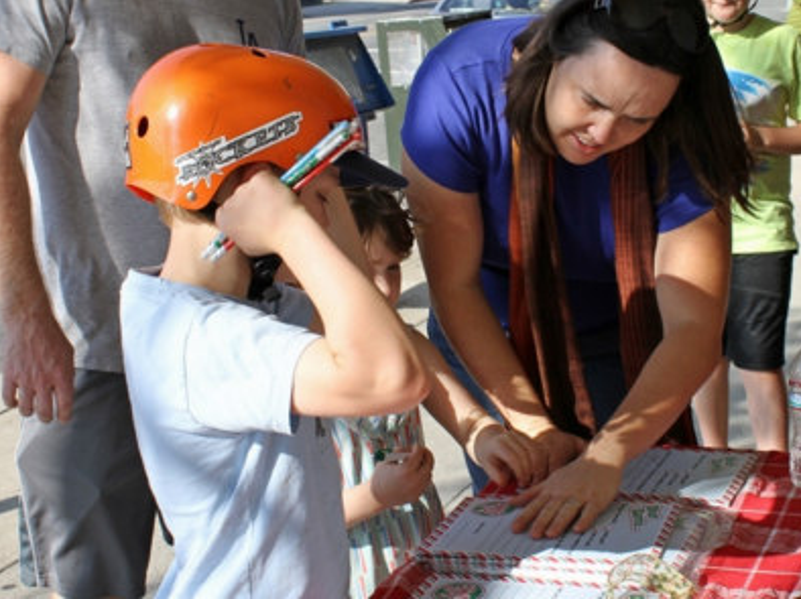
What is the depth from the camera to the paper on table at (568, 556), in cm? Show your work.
Edges: (418, 551), (686, 554)
Actual size across the line of sight ≈ 39.1 cm
Apparent size = √((686 − 418)² + (554 − 551)²) = 268 px
Focal length ≈ 1330 px
Depth = focal length × actual size ÷ apparent size = 1330 × 39.1 ÷ 268 = 194.0 cm
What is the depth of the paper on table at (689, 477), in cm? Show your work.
Edges: (625, 469), (751, 477)
Actual size across the line of sight ≈ 21.0 cm
Apparent size = √((751 − 625)² + (477 − 469)²) = 126 px
Depth = focal length × actual size ÷ apparent size = 1330 × 21.0 ÷ 126 = 221.7 cm
